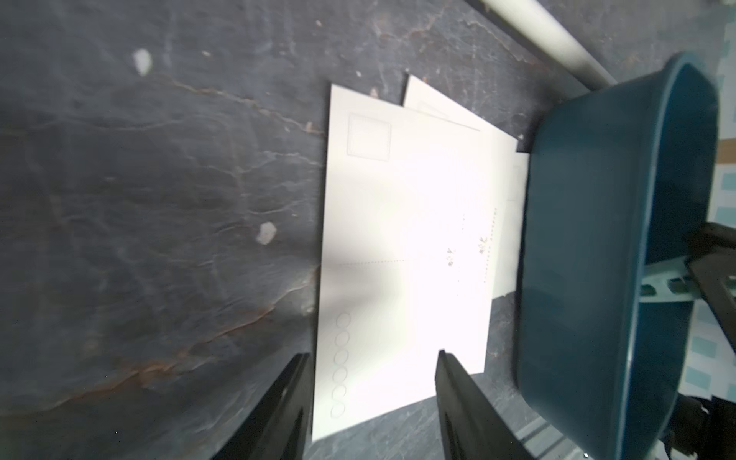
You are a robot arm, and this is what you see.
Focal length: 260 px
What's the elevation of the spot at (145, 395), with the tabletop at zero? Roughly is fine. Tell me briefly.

It's 0 cm up.

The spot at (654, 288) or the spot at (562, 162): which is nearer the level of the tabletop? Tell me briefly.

The spot at (562, 162) is lower.

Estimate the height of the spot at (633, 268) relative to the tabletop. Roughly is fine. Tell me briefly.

Its height is 6 cm.

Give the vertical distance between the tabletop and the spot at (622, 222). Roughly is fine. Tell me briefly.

It's 6 cm up.

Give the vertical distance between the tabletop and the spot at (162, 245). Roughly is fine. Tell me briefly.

Its height is 0 cm.

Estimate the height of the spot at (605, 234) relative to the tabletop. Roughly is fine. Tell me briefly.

Its height is 5 cm.

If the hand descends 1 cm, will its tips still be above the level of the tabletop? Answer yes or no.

Yes.

